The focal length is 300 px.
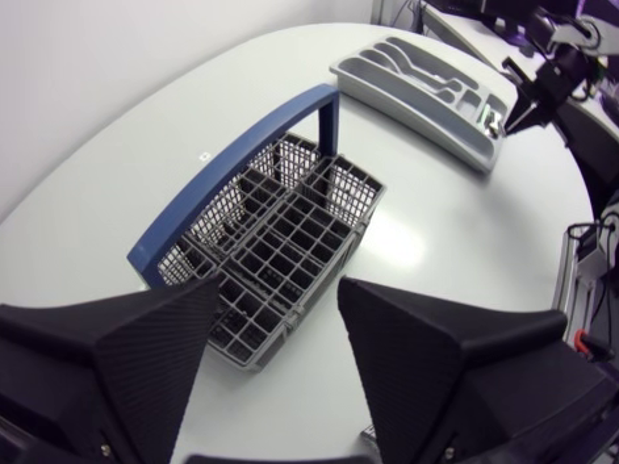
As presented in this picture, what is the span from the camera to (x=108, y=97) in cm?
47.1

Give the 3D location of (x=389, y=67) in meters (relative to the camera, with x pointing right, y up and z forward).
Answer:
(0.186, 0.356, 0.571)

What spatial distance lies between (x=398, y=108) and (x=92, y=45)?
590 mm

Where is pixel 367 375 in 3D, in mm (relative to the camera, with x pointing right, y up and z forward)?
(19, -46, 87)

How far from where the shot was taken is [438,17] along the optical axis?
93.3 centimetres

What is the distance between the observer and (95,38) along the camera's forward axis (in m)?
0.361

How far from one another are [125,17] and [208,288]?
2.003 feet

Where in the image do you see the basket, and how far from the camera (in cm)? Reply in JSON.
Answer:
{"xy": [279, 245], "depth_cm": 26.3}

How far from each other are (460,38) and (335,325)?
112.7cm

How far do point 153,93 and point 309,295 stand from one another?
0.610 m

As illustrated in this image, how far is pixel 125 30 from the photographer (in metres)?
0.404

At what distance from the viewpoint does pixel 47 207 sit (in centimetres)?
38.8

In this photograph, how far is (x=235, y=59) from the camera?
62.1 centimetres

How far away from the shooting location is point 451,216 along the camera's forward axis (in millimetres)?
424

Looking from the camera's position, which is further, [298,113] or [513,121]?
[513,121]

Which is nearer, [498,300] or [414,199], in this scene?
[498,300]

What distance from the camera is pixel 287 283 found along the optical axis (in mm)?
239

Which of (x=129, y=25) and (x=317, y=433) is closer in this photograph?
(x=317, y=433)
